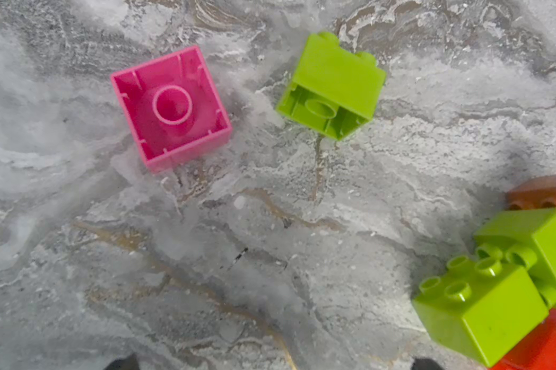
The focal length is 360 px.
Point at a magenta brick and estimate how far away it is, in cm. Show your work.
Location: (167, 94)
Endpoints: (129, 125), (216, 91)
Span in pixels = sqrt((216 - 129)**2 + (125 - 91)**2) = 93 px
Real span ~ 3.2 cm
Distance = focal length * real span / span in pixels = 360 * 3.2 / 93 = 12.4 cm
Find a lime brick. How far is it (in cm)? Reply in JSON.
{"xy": [535, 240], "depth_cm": 13.2}
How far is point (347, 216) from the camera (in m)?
0.153
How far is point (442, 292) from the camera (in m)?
0.141
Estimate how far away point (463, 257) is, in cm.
15.2
